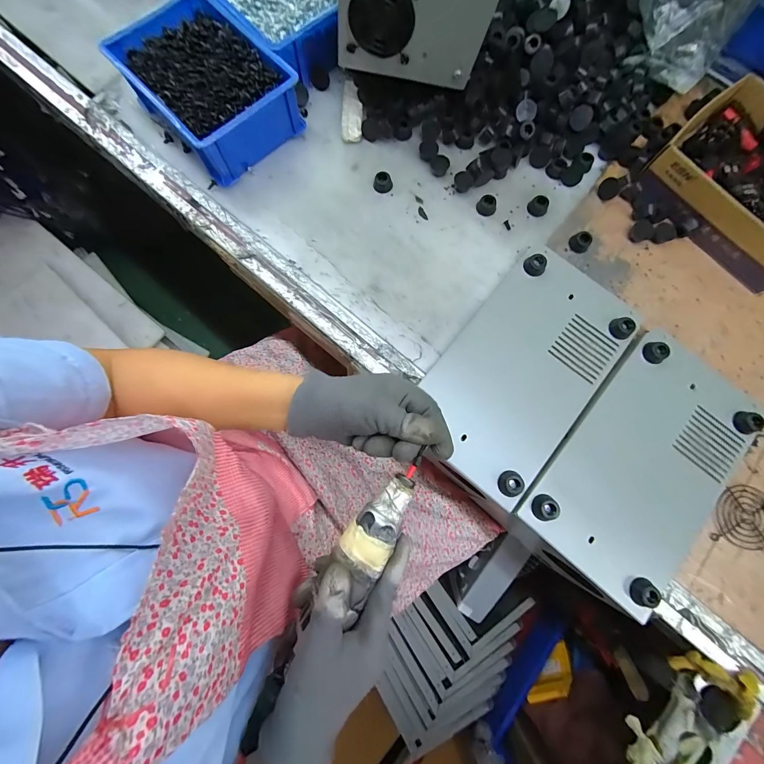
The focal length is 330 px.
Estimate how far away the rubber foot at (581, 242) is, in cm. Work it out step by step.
Edge pixels: (568, 242), (592, 242)
True span ≈ 3.0 cm
Span in the image = 592 − 568 = 24 px
Depth = focal length × true span ÷ span in the image = 330 × 3.0 ÷ 24 = 41.2 cm
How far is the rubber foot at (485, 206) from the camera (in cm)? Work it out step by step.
Edge pixels: (487, 194), (487, 216)
True span ≈ 2.9 cm
Span in the image = 216 − 194 = 22 px
Depth = focal length × true span ÷ span in the image = 330 × 2.9 ÷ 22 = 43.5 cm
